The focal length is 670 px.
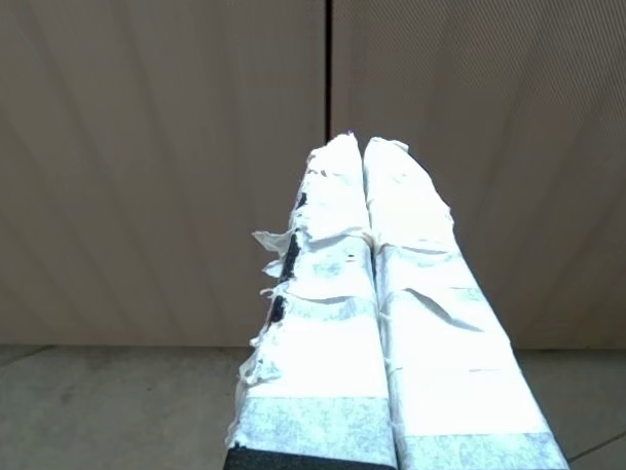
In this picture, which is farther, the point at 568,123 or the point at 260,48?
the point at 568,123

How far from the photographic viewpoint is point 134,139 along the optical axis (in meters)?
0.391

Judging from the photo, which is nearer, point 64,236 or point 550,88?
point 550,88

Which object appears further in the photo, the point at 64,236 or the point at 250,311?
the point at 250,311

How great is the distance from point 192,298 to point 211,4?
0.347 m

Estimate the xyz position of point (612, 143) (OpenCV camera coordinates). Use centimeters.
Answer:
(17.5, -5.4, 39.0)

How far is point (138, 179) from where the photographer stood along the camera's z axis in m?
0.429

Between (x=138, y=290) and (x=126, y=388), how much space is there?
212 mm

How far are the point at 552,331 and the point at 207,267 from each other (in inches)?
13.91

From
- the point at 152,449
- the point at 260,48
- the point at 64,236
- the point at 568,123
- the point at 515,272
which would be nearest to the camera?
the point at 260,48

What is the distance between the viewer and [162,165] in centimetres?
41.4

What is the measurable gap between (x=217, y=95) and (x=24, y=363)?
54.3 cm

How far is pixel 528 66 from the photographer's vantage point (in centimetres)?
33.3

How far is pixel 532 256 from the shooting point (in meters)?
0.521

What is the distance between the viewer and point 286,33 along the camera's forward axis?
314 mm

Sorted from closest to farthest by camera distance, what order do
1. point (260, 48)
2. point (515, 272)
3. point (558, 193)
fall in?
point (260, 48) → point (558, 193) → point (515, 272)

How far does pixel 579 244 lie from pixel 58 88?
0.377 meters

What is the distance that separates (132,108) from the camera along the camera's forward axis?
0.366 meters

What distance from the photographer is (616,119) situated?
1.214 feet

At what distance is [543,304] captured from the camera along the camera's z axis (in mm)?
605

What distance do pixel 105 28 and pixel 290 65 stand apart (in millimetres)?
91

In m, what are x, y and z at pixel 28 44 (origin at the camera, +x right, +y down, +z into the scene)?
(-0.140, -0.094, 0.324)

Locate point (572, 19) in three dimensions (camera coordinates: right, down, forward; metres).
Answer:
(0.120, -0.100, 0.305)
